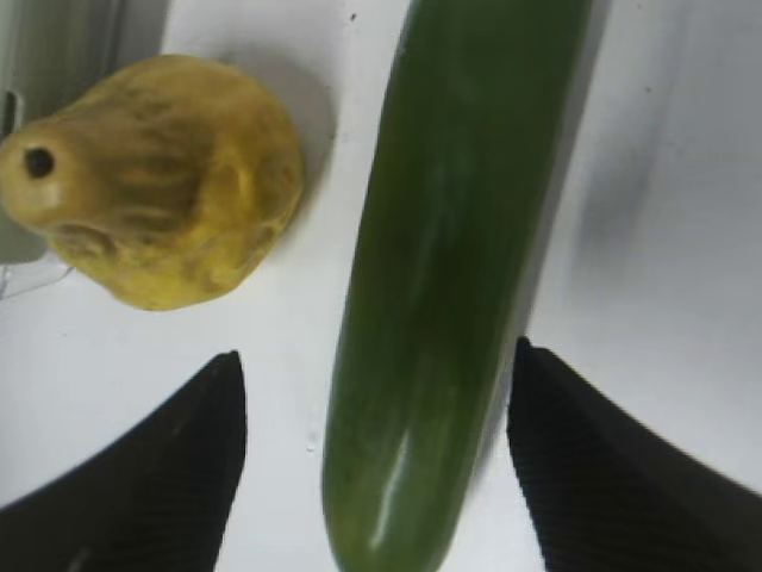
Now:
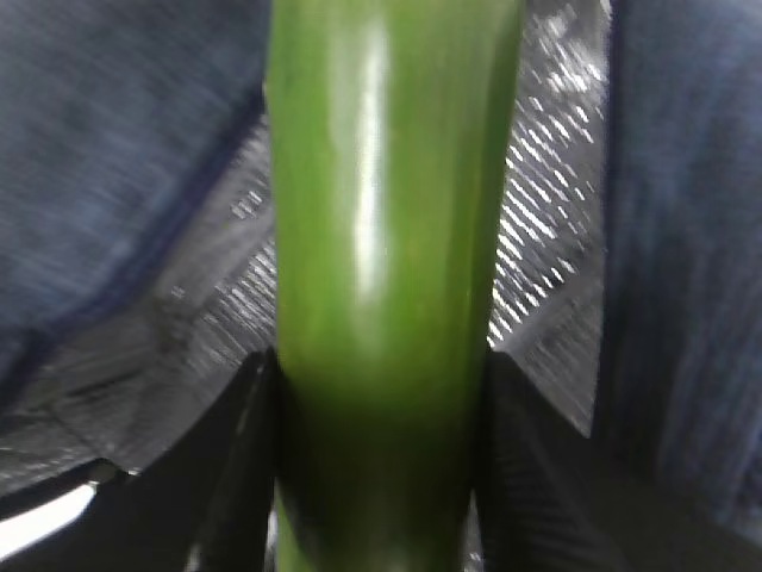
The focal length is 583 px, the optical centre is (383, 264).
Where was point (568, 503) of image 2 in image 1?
on the gripper
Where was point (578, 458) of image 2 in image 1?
on the gripper
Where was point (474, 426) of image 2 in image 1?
on the gripper
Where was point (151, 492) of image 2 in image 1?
on the gripper
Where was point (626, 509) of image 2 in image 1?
on the gripper
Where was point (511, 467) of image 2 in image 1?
on the gripper
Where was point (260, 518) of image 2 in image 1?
on the gripper
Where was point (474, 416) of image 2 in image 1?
on the gripper
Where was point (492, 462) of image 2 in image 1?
on the gripper
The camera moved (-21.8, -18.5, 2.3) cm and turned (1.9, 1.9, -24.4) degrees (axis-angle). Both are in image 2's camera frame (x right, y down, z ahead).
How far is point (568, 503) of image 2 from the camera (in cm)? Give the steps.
In image 1: it moves with the camera, so can't triangulate
Depth ~ 6.8 cm
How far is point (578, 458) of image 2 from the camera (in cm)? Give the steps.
In image 1: it moves with the camera, so can't triangulate
Depth ~ 7.9 cm
